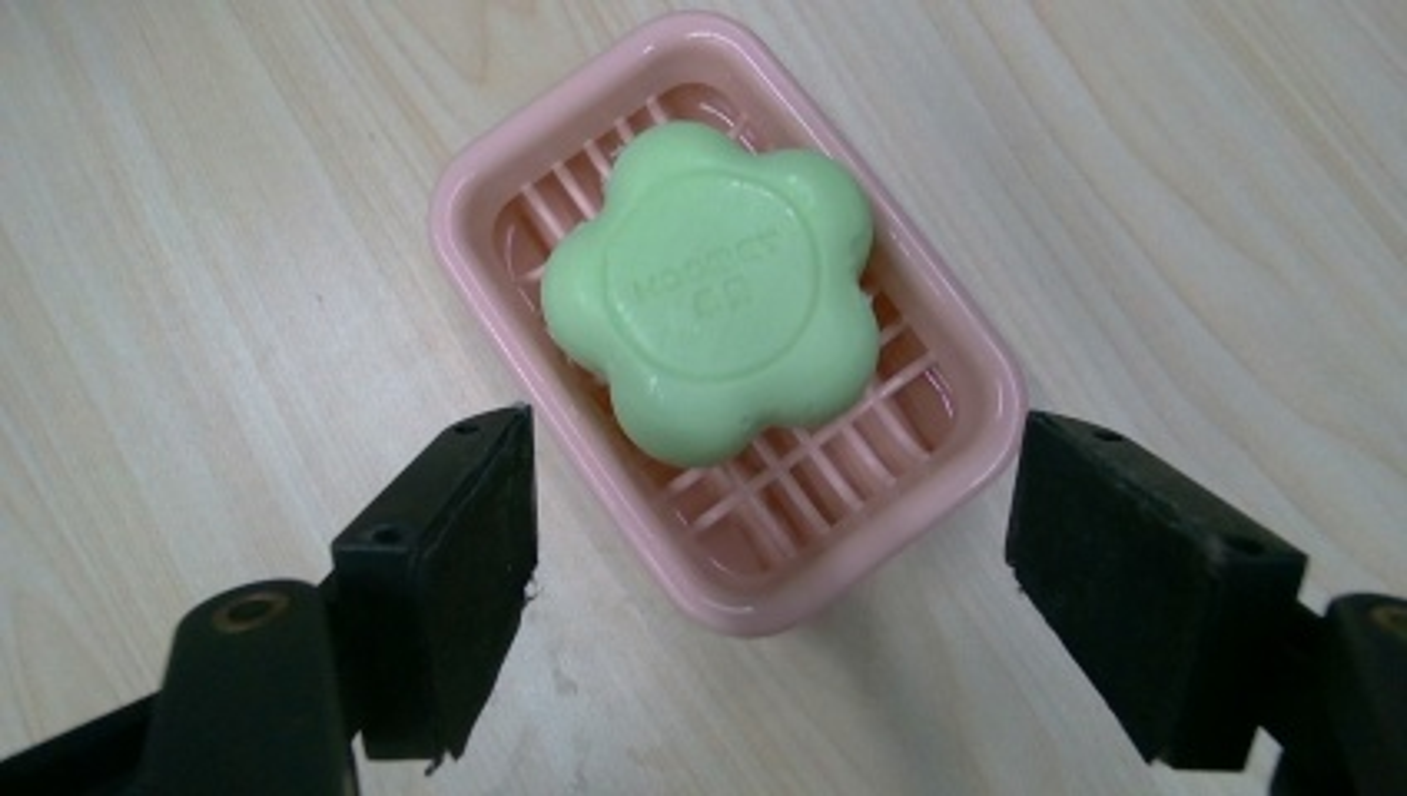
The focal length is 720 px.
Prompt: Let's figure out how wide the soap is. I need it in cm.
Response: 5.8 cm

